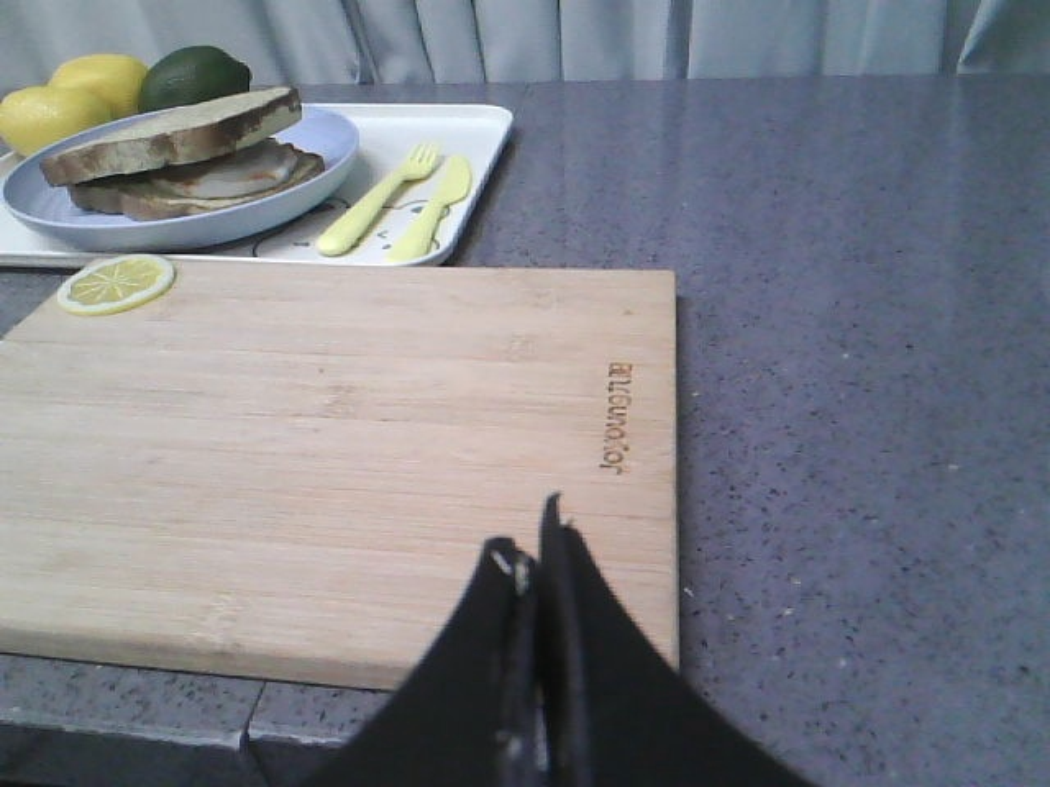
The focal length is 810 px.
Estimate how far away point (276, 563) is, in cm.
27.6
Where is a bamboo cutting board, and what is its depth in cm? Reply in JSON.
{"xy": [264, 466], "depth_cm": 31.6}
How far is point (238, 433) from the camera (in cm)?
33.3
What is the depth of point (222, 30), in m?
0.764
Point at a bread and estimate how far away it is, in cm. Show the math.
Location: (199, 131)
Edges: (41, 166), (300, 109)
Size in the image = sqrt((300 - 41)**2 + (166 - 109)**2) = 265 px
Physical size ~ 16.5 cm
Distance from the camera = focal length * physical size / size in the image = 810 * 16.5 / 265 = 50.4 cm
